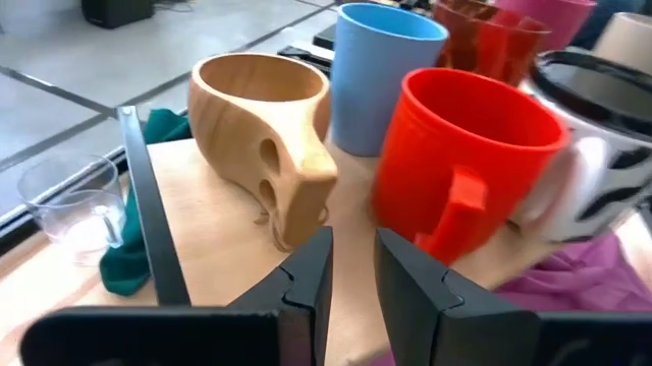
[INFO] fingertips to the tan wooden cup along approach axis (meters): 0.068
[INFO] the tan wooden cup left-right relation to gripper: left
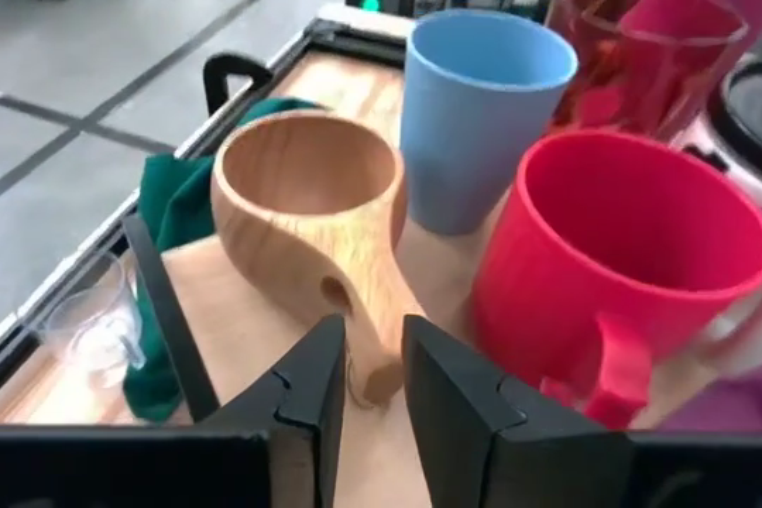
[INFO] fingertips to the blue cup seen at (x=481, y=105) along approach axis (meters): 0.108
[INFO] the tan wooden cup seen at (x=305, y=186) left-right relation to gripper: left
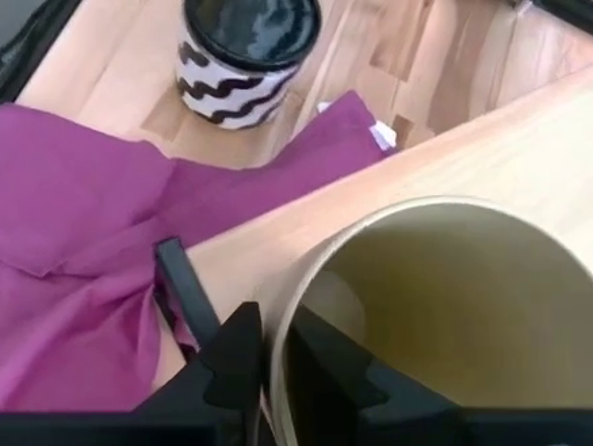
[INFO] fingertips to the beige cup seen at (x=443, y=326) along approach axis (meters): 0.033
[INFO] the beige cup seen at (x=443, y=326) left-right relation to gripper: right
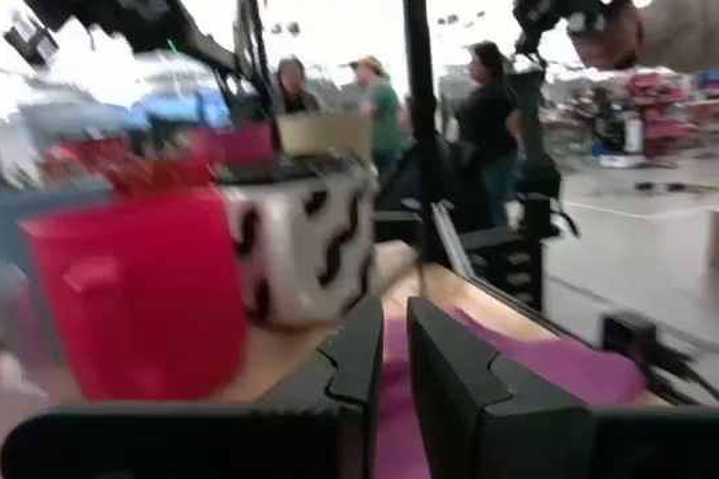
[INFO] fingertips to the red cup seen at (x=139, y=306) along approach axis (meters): 0.051
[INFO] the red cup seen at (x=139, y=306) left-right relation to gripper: left
